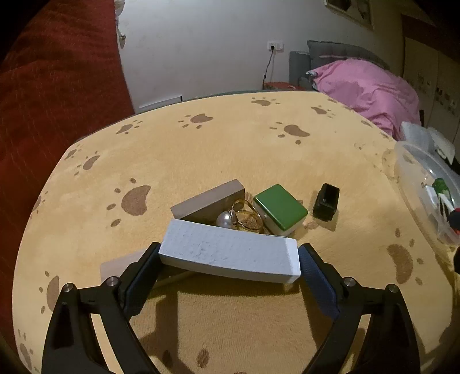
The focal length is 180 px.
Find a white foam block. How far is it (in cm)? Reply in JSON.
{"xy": [230, 255], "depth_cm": 10.2}
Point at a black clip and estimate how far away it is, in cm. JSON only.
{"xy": [326, 201], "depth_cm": 13.4}
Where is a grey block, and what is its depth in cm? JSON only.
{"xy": [207, 203], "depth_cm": 13.3}
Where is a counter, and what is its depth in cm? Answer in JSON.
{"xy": [230, 144], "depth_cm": 23.4}
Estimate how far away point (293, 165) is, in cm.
20.1
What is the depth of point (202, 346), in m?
0.085
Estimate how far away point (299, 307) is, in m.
0.100
